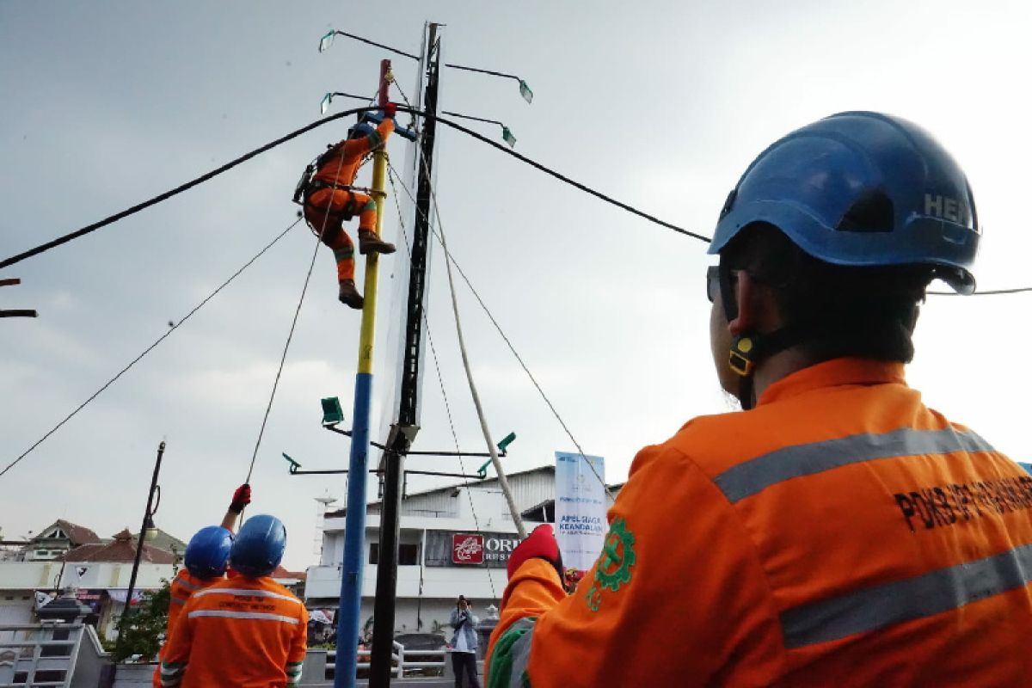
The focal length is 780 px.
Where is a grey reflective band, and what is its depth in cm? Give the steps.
Location: (841, 457)
Edges: (713, 480), (987, 443)
Span in pixels = sqrt((987 - 713)^2 + (480 - 443)^2) = 276 px
True span: about 31.8 cm
Depth = focal length * true span / span in pixels = 780 * 31.8 / 276 = 89.9 cm
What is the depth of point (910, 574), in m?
0.867
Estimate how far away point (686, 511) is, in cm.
88.4
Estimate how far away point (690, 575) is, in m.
0.869
